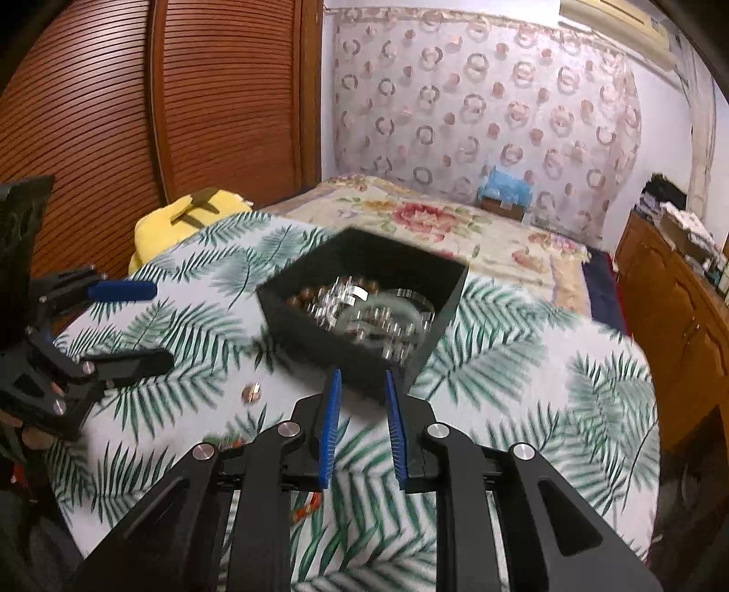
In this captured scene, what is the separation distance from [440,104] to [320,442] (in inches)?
83.96

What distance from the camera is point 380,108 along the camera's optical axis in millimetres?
1724

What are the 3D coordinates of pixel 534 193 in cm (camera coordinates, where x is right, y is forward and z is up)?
(120.5, 158.8, 80.3)

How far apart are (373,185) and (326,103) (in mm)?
1185

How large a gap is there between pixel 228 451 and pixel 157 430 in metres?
0.160

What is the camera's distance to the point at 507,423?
178mm

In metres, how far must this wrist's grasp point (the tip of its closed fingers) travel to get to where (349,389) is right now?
0.081

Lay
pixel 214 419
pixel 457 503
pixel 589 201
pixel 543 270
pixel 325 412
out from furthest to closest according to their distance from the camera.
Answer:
1. pixel 589 201
2. pixel 543 270
3. pixel 214 419
4. pixel 325 412
5. pixel 457 503

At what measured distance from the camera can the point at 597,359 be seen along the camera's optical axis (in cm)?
21.5

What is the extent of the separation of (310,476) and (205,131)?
42.94 inches

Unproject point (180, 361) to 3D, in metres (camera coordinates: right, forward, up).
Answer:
(-0.168, 0.216, -0.050)

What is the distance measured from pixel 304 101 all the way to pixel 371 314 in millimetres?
1347

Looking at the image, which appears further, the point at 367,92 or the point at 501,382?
the point at 367,92

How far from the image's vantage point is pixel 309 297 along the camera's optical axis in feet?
0.788

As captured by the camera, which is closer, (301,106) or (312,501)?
(312,501)

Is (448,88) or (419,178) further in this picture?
(419,178)

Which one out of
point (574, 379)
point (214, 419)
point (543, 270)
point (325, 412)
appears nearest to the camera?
point (325, 412)

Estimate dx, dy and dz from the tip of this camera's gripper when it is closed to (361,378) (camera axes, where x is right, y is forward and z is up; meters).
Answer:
(-0.003, 0.058, -0.012)

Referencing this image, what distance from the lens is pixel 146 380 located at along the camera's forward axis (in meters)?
0.194

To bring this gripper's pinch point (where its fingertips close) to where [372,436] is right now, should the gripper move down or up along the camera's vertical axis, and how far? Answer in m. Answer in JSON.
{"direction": "down", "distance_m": 0.051}

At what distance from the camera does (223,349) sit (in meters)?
0.229

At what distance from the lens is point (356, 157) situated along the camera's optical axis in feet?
6.770

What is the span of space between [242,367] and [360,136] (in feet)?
7.300

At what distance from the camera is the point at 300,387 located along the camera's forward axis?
0.674 ft

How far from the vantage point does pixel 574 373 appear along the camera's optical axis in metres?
0.206

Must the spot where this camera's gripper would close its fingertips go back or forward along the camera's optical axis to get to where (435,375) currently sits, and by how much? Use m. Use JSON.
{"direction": "forward", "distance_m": 0.086}

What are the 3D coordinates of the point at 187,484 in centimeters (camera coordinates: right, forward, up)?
(-4.6, 5.2, -4.7)
